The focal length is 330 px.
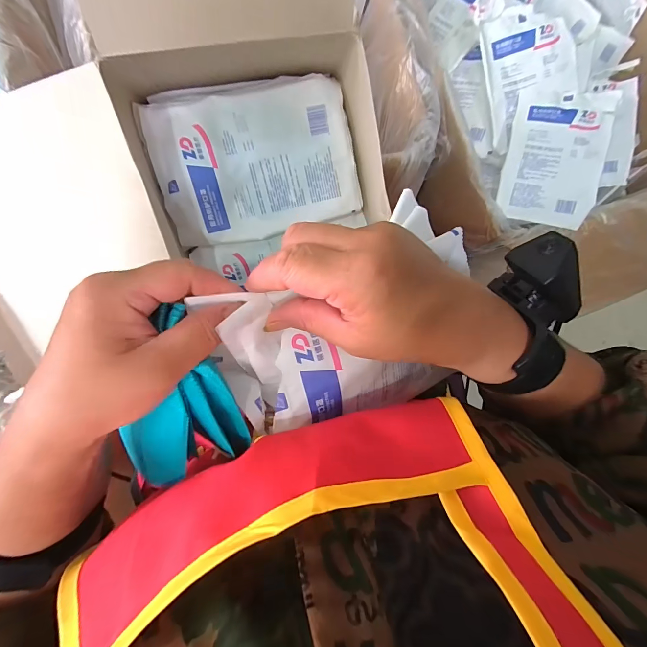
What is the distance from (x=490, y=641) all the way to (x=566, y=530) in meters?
0.061

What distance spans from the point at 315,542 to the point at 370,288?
0.117 m

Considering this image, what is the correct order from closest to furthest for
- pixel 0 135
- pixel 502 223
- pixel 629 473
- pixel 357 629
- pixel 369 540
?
pixel 357 629 < pixel 369 540 < pixel 629 473 < pixel 0 135 < pixel 502 223

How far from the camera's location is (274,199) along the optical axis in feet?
1.103

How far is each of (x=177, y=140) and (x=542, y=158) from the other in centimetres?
49.0

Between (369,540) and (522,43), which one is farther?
(522,43)

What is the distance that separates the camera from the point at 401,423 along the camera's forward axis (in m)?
0.185

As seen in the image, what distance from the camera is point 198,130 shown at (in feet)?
0.996

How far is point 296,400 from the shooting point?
0.698 feet

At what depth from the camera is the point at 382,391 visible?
0.800 feet

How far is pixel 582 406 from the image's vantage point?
21.4 centimetres

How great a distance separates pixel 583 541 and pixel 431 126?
0.490 m

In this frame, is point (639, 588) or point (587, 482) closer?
point (639, 588)

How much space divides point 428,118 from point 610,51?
0.475 m

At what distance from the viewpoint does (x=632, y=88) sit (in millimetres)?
538

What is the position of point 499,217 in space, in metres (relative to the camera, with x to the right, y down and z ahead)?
(0.247, -0.149, 0.457)

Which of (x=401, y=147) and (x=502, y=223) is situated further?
(x=401, y=147)

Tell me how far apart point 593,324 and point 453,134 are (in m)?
1.097

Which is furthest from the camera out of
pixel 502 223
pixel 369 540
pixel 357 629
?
pixel 502 223

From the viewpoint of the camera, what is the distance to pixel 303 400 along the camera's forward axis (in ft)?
0.700

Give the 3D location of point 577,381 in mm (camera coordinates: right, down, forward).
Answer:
(166, 38, 214)

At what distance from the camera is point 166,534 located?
155mm

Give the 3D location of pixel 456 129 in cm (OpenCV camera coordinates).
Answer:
(19.3, -28.1, 47.5)
